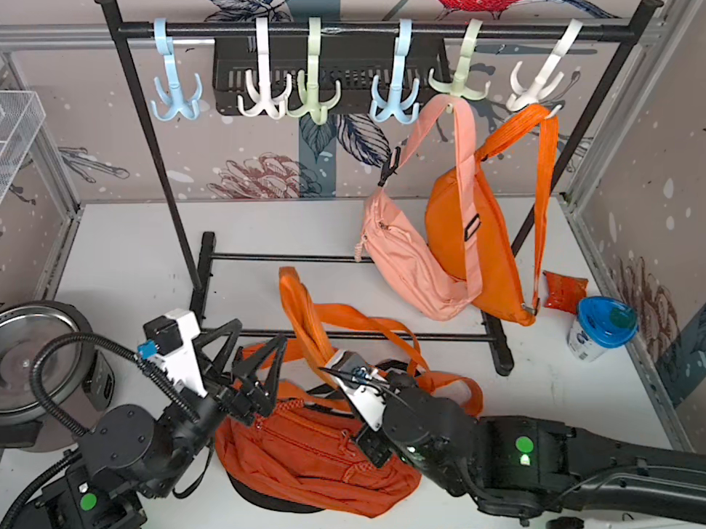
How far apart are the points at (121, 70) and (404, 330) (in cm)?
64.3
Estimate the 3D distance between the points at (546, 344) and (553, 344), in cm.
1.5
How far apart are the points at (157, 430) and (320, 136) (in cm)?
80.8
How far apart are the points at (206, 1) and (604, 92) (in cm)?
65.1
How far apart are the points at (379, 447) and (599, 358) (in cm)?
57.0
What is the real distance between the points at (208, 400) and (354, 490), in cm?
33.2
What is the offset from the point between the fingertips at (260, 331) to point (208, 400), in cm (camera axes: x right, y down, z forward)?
-5.2, 6.2, -6.7
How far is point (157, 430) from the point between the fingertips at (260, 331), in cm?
18.1
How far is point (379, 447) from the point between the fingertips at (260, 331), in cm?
19.2
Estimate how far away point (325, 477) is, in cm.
78.7
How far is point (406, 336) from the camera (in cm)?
96.6
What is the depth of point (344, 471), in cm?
78.9
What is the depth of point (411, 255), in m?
0.956
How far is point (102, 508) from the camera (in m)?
0.512
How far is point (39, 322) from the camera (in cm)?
80.0
